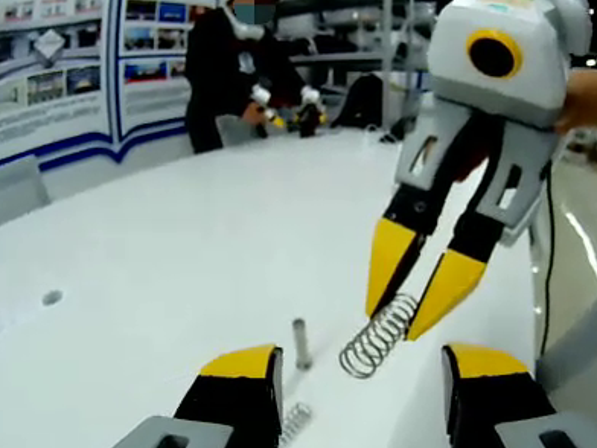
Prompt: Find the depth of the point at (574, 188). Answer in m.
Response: 2.641 meters

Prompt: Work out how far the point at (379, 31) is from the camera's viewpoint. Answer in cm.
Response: 189.4 centimeters

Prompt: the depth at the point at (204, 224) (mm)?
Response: 626 millimeters

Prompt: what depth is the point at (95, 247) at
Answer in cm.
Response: 54.4 centimeters

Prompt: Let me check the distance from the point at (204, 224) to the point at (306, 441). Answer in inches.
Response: 18.8 inches

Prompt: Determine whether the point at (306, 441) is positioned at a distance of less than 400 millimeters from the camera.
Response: yes

